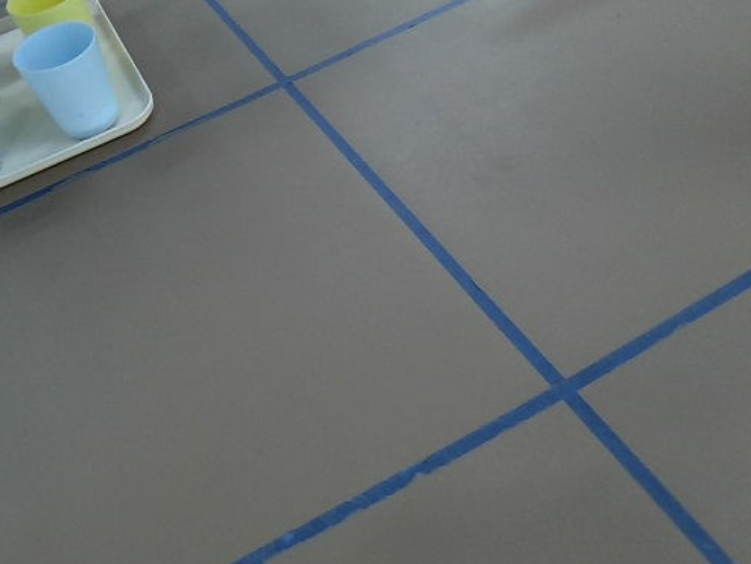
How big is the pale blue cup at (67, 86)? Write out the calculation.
True size ≈ 10.3 cm
Opposite edges: (47, 26), (84, 137)
Size in the image = √((84 − 47)² + (137 − 26)²) = 117 px
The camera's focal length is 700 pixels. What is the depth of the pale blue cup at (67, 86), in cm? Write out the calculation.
Distance from the camera = focal length × true size ÷ size in the image = 700 × 10.3 ÷ 117 = 61.6 cm
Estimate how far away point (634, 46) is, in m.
0.60
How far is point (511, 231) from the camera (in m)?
0.50
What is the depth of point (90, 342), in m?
0.51
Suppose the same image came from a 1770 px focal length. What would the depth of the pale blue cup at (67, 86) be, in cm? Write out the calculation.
Distance from the camera = focal length × true size ÷ size in the image = 1770 × 10.3 ÷ 117 = 155.8 cm
